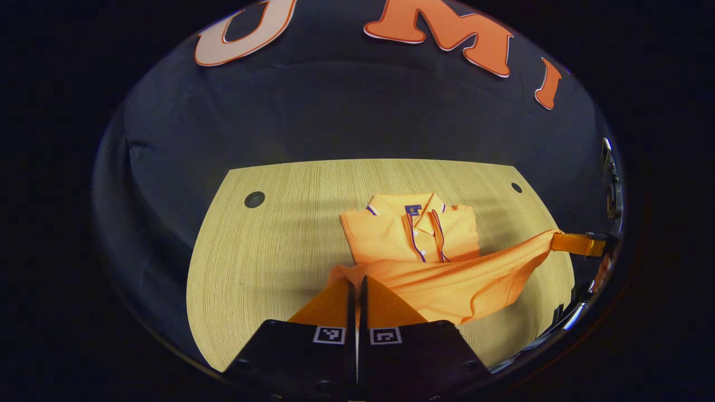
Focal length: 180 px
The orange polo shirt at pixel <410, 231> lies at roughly 333 millimetres from the camera.
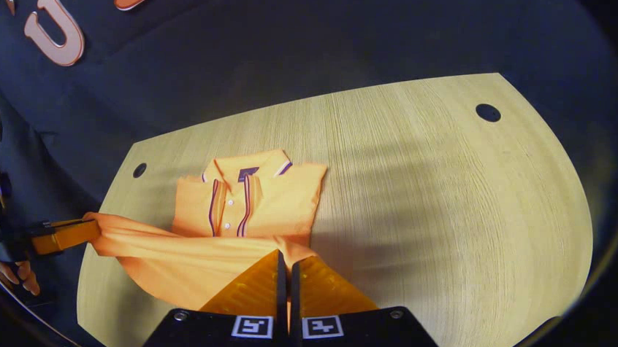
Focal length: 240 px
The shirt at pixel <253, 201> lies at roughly 340 millimetres from the camera.
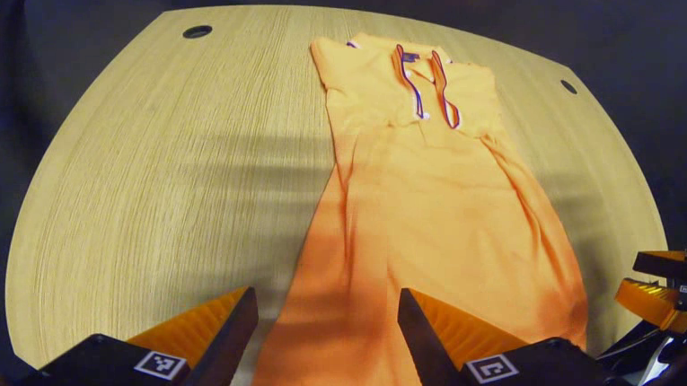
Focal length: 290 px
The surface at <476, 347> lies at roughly 87 millimetres from the camera.
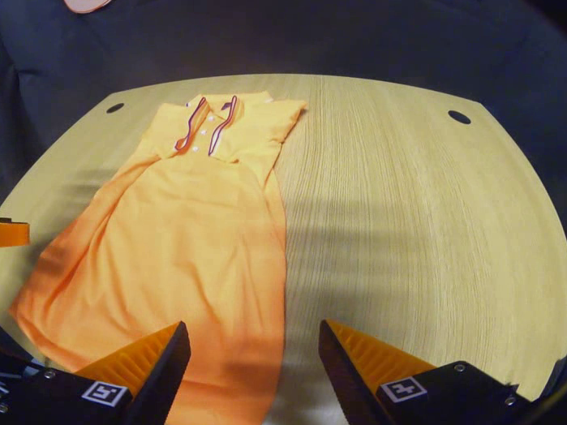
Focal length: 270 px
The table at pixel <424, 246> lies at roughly 244 millimetres from the camera.
